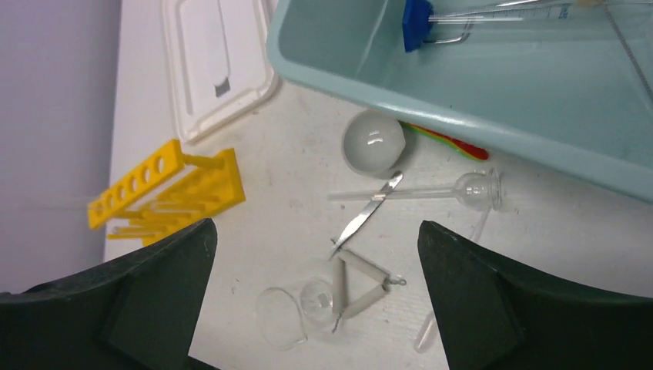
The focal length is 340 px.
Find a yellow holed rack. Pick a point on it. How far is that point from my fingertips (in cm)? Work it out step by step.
Where the fingertips would meet: at (317, 225), depth ≈ 14.9 cm
Yellow holed rack: at (207, 192), depth ≈ 46.9 cm
Forward = object depth - fingertip depth = 46.9 - 14.9 = 32.0 cm
Right of the fingertips ≈ -16.0 cm
Down from the fingertips ≈ -0.7 cm
Straight-line distance = √(forward² + right² + down²) = √(32.0² + (-16.0)² + (-0.7)²) = 35.8 cm
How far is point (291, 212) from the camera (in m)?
0.401
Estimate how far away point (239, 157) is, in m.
0.458
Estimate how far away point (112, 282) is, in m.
0.077
